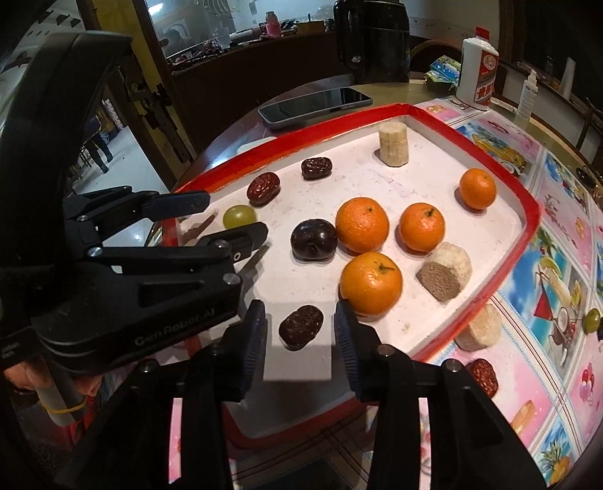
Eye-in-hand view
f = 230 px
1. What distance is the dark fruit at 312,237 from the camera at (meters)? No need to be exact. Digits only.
0.14
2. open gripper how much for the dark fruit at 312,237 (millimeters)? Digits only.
29
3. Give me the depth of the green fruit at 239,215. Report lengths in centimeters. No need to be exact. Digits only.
16
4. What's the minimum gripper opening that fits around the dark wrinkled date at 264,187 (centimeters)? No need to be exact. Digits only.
3
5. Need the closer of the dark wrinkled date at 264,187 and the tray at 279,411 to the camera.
tray
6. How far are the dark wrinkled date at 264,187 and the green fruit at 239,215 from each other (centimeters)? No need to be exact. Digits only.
4
